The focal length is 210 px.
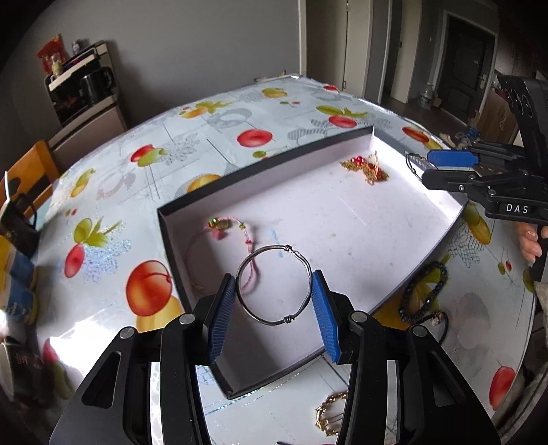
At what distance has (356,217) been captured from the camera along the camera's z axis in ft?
0.672

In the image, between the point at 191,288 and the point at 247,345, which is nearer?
the point at 247,345

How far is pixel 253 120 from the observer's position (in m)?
0.348

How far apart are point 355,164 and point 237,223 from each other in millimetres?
167

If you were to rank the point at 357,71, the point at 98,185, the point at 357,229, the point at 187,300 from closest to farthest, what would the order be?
the point at 187,300 < the point at 357,229 < the point at 98,185 < the point at 357,71

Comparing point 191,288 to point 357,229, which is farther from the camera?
point 357,229

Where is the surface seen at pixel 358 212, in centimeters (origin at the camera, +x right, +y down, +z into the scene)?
(8.9, -1.5, 20.9)

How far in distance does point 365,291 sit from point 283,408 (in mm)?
115

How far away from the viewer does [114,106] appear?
0.609 meters

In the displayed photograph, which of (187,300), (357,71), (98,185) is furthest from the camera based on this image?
(357,71)

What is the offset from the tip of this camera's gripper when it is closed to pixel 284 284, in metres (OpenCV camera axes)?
(0.009, 0.013, 0.038)

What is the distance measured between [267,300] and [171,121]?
434mm

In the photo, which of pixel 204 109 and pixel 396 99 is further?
pixel 396 99

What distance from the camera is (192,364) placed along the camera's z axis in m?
0.060

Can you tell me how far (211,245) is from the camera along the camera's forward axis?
0.194m

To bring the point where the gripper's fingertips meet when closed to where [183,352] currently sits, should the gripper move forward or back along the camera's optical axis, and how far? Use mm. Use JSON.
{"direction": "back", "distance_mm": 74}

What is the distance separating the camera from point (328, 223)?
0.664 feet

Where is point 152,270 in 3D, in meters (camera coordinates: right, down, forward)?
(-0.122, 0.044, 0.184)

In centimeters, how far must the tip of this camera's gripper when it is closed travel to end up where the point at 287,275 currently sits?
4.5

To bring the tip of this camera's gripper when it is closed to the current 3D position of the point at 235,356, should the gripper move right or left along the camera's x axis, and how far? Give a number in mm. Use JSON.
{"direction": "left", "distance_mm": 29}

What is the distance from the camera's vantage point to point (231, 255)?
18.8 cm

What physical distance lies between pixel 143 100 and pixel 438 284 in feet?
4.690

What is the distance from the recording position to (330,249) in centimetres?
18.5

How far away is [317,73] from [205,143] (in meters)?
2.057

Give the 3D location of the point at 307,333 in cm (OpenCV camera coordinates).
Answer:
(2.5, 8.1, 14.5)

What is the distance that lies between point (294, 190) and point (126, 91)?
1.259m

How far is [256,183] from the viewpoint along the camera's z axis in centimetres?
22.0
